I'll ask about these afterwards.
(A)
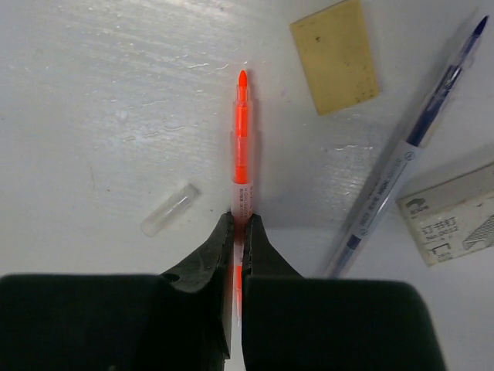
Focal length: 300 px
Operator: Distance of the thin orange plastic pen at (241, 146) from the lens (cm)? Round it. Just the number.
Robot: 12
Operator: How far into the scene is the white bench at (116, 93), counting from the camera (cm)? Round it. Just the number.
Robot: 12
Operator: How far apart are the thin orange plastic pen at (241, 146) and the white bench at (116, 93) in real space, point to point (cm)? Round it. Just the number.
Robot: 6
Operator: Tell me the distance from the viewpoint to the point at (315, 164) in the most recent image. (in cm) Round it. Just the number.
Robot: 13
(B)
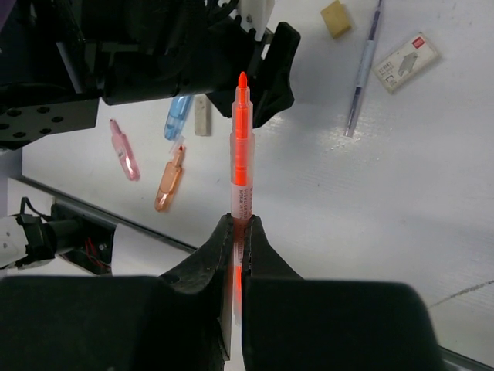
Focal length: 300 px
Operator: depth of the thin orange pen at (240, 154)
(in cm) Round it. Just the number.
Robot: 12
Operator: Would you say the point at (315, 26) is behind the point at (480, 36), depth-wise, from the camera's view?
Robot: Yes.
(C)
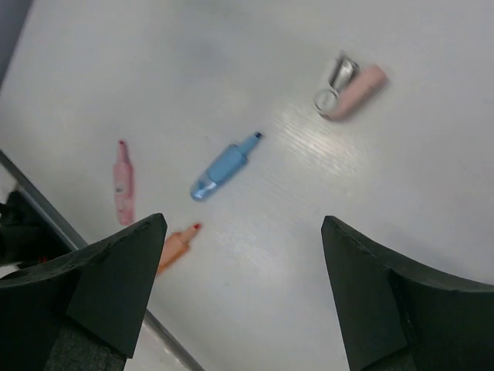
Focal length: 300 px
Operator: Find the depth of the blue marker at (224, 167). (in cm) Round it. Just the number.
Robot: 35
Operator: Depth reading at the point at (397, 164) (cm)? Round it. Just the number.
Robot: 29
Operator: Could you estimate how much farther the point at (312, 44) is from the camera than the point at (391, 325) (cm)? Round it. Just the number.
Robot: 25
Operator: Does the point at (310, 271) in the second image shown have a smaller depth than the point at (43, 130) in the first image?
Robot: No.
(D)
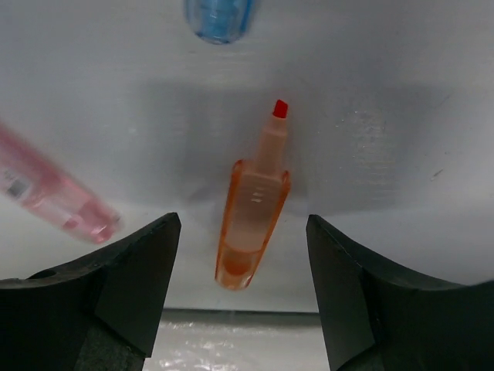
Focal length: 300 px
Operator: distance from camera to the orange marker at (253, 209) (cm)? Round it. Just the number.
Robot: 14
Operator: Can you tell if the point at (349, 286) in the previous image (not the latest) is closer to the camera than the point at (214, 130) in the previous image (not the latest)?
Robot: Yes.
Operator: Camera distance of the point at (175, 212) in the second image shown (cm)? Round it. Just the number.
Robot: 48
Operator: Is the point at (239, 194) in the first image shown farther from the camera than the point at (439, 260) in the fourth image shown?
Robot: No.
